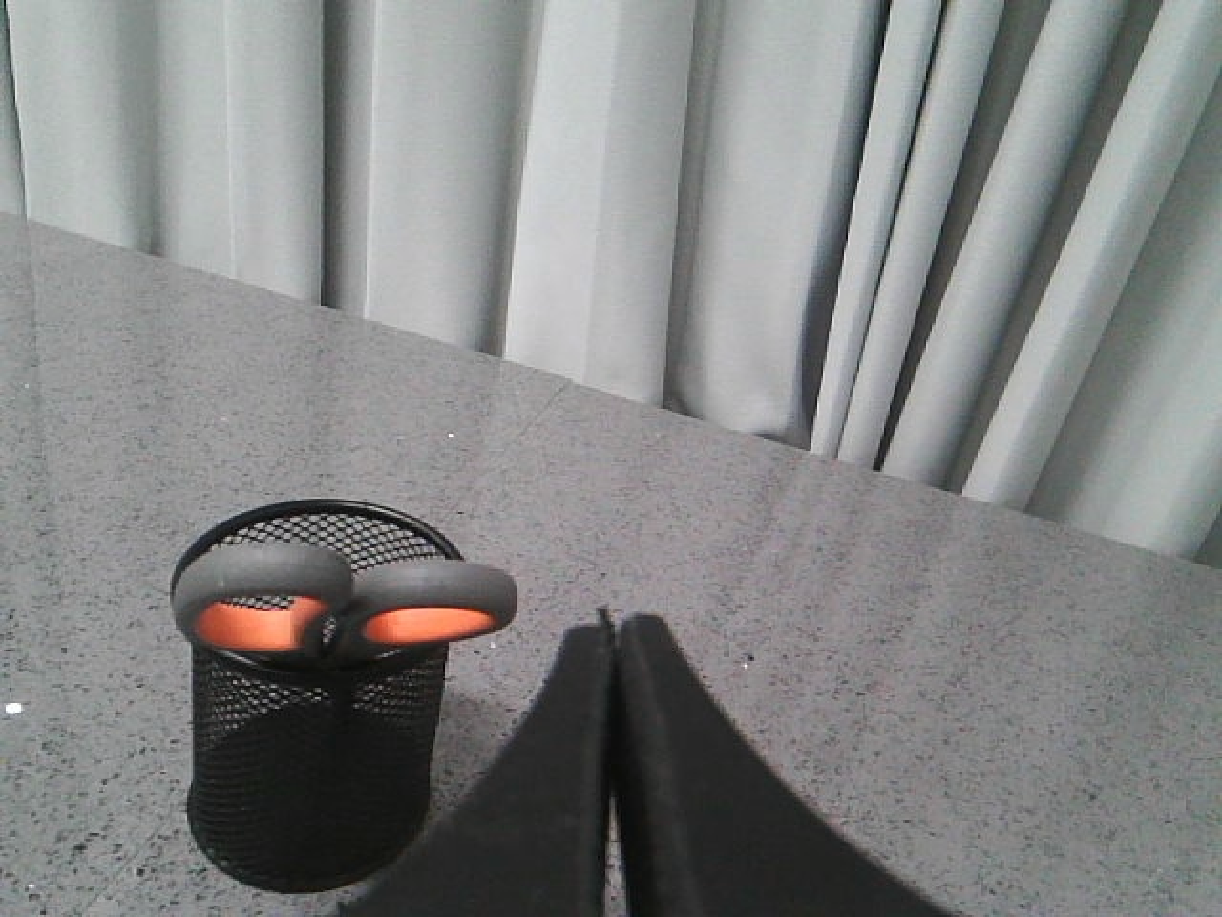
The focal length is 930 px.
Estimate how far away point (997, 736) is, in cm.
43.9
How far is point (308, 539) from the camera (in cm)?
33.1
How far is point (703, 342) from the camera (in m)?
0.711
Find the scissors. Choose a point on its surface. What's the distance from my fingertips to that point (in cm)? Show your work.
Where the fingertips would meet: pixel (623, 692), depth ≈ 11.7 cm
Scissors: pixel (308, 597), depth ≈ 23.2 cm
Ahead = object depth − fingertip depth = 23.2 − 11.7 = 11.5 cm
Right of the fingertips ≈ -7.7 cm
Down from the fingertips ≈ 0.7 cm
Straight-line distance = √(ahead² + right² + down²) = √(11.5² + (-7.7)² + 0.7²) = 13.9 cm
